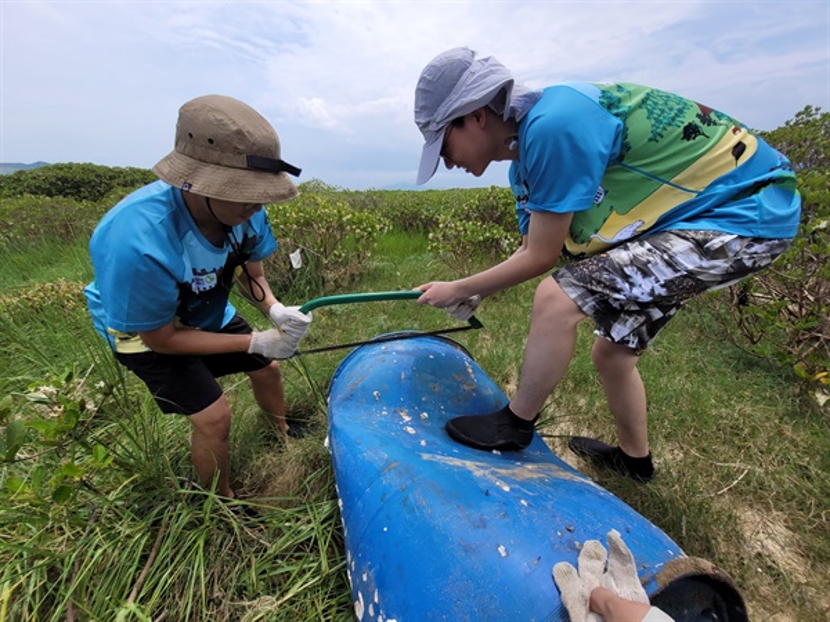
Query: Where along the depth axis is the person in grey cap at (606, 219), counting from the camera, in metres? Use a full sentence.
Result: In camera coordinates, the person in grey cap at (606, 219) has a depth of 1.43 m.
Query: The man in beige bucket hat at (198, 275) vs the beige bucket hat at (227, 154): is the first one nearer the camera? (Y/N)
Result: N
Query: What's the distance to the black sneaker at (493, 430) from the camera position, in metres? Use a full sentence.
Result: From the lens, the black sneaker at (493, 430) is about 1.50 m away.
